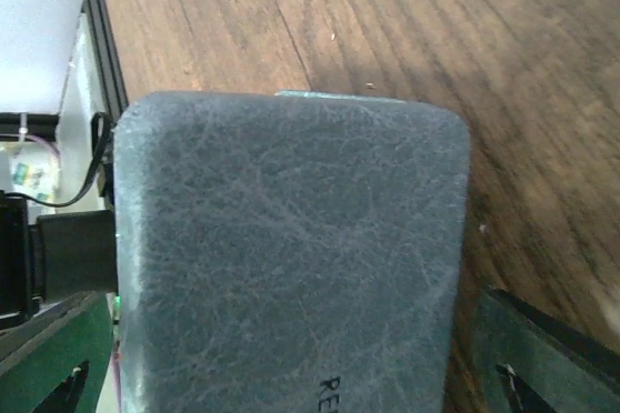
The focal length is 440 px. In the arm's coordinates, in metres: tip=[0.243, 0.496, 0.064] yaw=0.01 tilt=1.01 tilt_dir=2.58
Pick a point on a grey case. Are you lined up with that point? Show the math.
Grey case: at (291, 224)
Where the gripper would land if lowered vertically: (421, 284)
Error right in the picture ≈ 0.024 m (measured parallel to the ground, though from here the point appears left of the landing spot)
Error up in the picture ≈ 0.024 m
Picture right, in the arm's axes = (cos(yaw), sin(yaw)) = (cos(0.01), sin(0.01)) = (1.000, 0.010)
Picture up, in the arm's axes = (-sin(yaw), cos(yaw)) = (-0.010, 1.000)
Move = error right * picture right + error up * picture up = 0.024 * (1.000, 0.010) + 0.024 * (-0.010, 1.000) = (0.024, 0.024) m
Goal = tip + move = (0.243, 0.496) + (0.024, 0.024) = (0.267, 0.520) m
Length of the move = sqrt(0.024^2 + 0.024^2) = 0.034 m
Lined up (within 0.02 m)? 0.034 >= 0.02, so no
